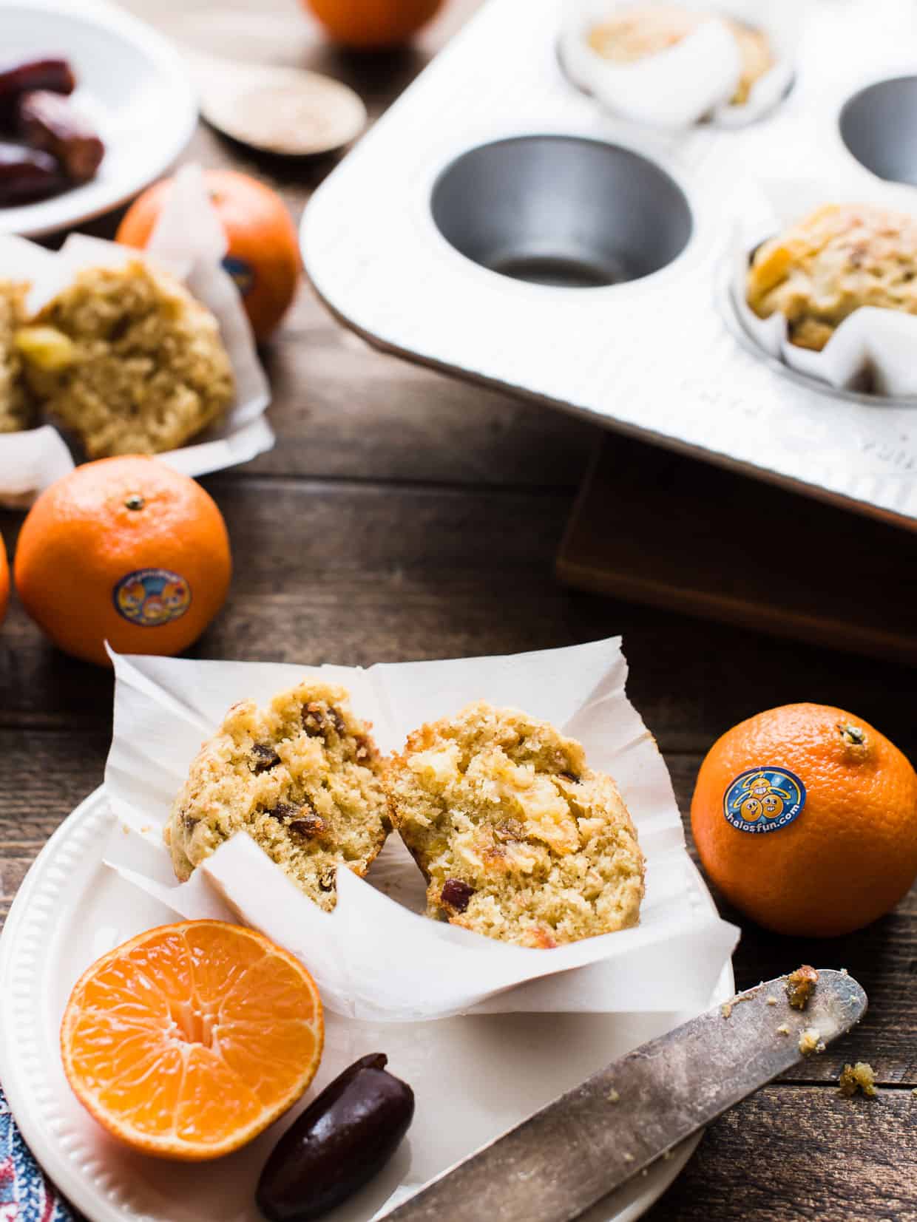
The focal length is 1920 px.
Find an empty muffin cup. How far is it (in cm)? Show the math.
Location: (563, 211)
Opposite edges: (433, 197), (690, 224)
Size in pixels = √((690 - 433)² + (224 - 197)²) = 258 px
Physical size ≈ 7.5 cm
Distance from the camera = focal length × physical size / size in pixels = 1920 × 7.5 / 258 = 55.8 cm
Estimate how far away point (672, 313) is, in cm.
49.1
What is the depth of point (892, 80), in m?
0.562
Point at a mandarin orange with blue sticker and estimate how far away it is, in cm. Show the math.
Location: (123, 559)
Opposite edges: (15, 576), (228, 544)
Size in pixels = √((228 - 15)² + (576 - 544)²) = 215 px
Physical size ≈ 5.1 cm
Distance from the camera = focal length × physical size / size in pixels = 1920 × 5.1 / 215 = 45.5 cm
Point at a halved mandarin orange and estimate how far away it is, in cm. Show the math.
Location: (191, 1038)
Opposite edges: (66, 1072), (321, 1003)
Size in pixels = √((321 - 66)² + (1072 - 1003)²) = 264 px
Physical size ≈ 5.2 cm
Distance from the camera = focal length × physical size / size in pixels = 1920 × 5.2 / 264 = 37.8 cm
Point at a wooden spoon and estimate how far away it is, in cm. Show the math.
Location: (278, 106)
Opposite edges: (197, 84), (363, 127)
Size in pixels = √((363 - 197)² + (127 - 84)²) = 171 px
Physical size ≈ 5.6 cm
Distance from the camera = focal length × physical size / size in pixels = 1920 × 5.6 / 171 = 62.9 cm
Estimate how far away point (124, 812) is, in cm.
41.9
